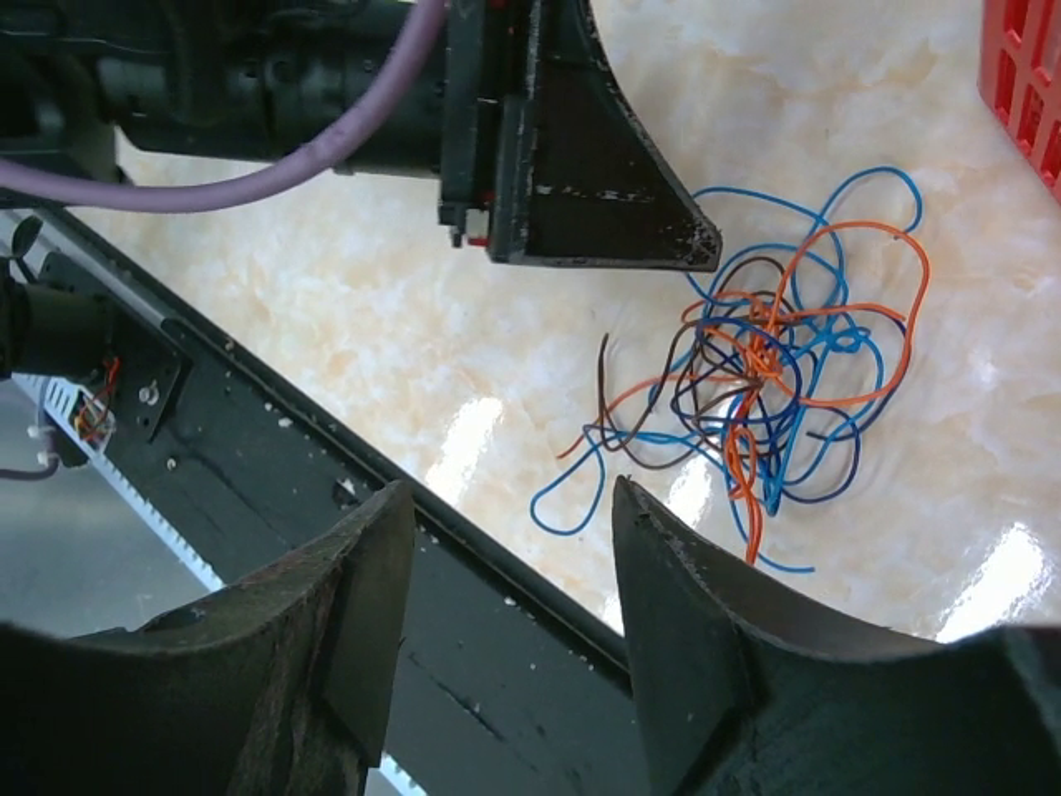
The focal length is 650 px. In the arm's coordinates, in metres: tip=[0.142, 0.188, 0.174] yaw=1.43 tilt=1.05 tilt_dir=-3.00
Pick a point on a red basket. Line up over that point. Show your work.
Red basket: pixel (1022, 29)
Going straight down, the gripper lands at: (679, 485)
Gap right in the picture ~ 0.125 m
Gap up in the picture ~ 0.142 m
Picture right, in the arm's axes = (cos(yaw), sin(yaw)) = (cos(1.43), sin(1.43)) = (0.140, 0.990)
Picture up, in the arm's axes = (-sin(yaw), cos(yaw)) = (-0.990, 0.140)
Move = gap right * picture right + gap up * picture up = 0.125 * (0.140, 0.990) + 0.142 * (-0.990, 0.140) = (-0.123, 0.144) m
Target = tip + move = (0.142, 0.188) + (-0.123, 0.144) = (0.019, 0.332) m
Length of the move = sqrt((-0.123)**2 + 0.144**2) = 0.189 m
Already lined up (within 0.02 m)? 0.189 >= 0.02, so no
